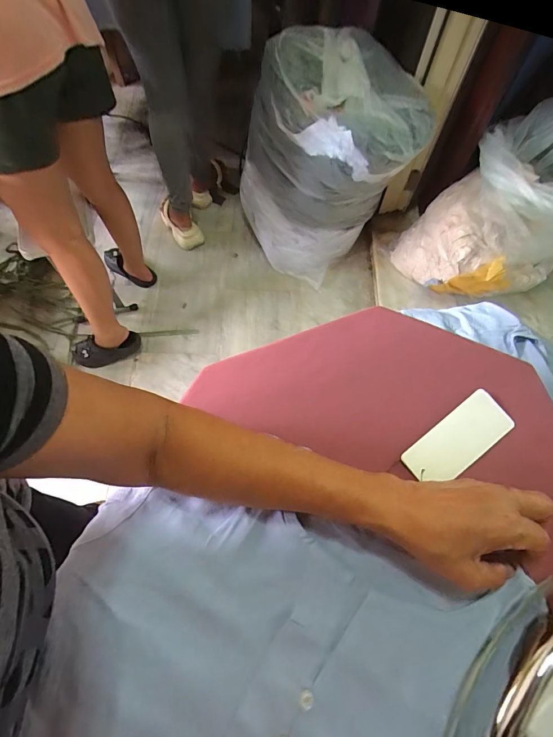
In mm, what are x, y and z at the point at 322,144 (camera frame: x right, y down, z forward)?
(136, -661, 1080)

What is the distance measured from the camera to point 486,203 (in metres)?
1.141

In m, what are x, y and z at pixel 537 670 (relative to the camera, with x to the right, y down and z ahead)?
(0.181, 0.210, 0.254)

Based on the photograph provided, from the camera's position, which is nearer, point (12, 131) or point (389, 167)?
point (12, 131)

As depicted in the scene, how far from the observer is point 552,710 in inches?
9.16

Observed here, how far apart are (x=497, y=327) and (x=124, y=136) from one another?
2113mm

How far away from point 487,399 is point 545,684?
9.06 inches

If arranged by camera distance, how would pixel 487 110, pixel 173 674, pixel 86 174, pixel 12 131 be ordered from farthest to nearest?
pixel 487 110 > pixel 86 174 > pixel 12 131 > pixel 173 674

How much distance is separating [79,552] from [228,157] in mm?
1670

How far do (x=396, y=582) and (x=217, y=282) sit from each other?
1310 millimetres

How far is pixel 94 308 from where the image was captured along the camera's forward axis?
3.651 ft

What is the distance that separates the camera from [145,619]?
0.300 m

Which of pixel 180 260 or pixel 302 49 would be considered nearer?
pixel 302 49

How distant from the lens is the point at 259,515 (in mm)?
333

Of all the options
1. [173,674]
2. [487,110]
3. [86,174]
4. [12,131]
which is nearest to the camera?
[173,674]

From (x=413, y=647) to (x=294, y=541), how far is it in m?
0.119

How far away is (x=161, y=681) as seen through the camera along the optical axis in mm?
283

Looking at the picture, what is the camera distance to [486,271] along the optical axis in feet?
3.882

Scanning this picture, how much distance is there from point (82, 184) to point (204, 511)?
1149mm

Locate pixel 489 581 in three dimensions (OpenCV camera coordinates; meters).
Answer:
(0.165, 0.165, 0.283)

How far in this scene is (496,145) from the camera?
4.151 ft

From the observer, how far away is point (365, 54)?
1134 millimetres

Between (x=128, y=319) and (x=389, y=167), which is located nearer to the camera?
(x=389, y=167)
